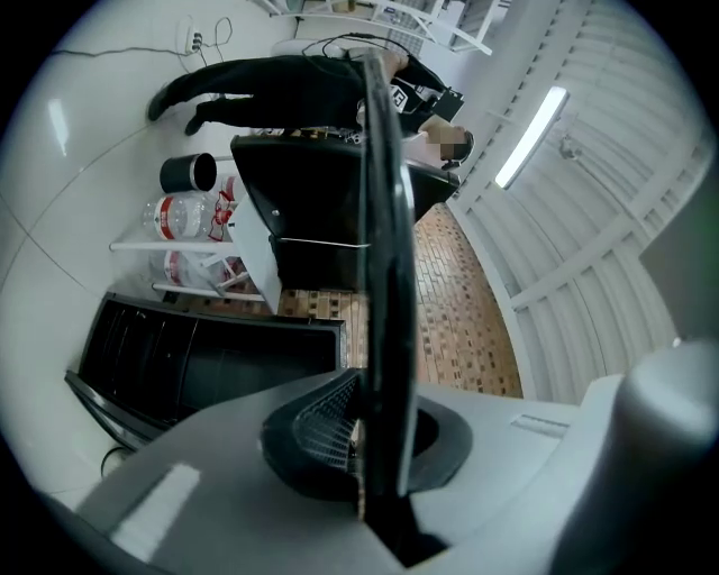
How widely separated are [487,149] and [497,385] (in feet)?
9.753

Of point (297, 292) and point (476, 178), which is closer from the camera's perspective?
point (297, 292)

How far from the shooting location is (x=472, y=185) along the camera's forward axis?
207.3cm

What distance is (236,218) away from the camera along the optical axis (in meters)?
0.342

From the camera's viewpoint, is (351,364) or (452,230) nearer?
(351,364)

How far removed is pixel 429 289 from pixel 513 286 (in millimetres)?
1235

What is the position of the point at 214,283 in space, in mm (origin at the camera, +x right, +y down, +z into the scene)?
(-605, -7, 576)

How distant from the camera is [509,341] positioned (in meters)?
1.097

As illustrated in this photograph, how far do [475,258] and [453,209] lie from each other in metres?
0.907

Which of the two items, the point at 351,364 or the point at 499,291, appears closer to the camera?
the point at 351,364

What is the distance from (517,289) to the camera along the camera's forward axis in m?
1.451

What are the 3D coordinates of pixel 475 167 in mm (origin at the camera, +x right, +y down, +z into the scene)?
(1777, -1808, 1990)

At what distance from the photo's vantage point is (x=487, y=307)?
1.224 meters

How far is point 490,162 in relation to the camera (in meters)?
1.722

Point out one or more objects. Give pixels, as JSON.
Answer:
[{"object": "bottles", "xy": [181, 215]}]

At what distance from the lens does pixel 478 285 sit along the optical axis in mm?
1333

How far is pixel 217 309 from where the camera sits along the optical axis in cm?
69.0

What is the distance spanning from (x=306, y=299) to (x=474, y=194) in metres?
2.717
